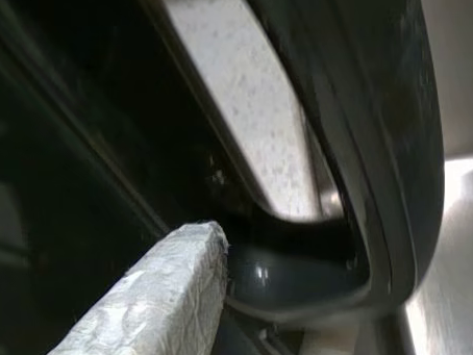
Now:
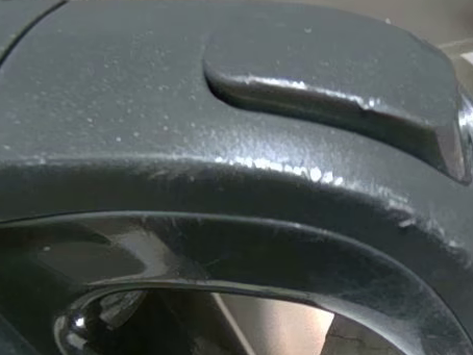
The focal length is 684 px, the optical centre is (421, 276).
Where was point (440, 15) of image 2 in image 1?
out of view
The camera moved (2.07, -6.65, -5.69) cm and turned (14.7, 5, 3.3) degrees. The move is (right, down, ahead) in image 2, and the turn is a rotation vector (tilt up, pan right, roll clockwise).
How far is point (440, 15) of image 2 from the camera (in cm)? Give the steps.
In image 1: out of view, so can't triangulate
Estimated depth ≈ 49.7 cm
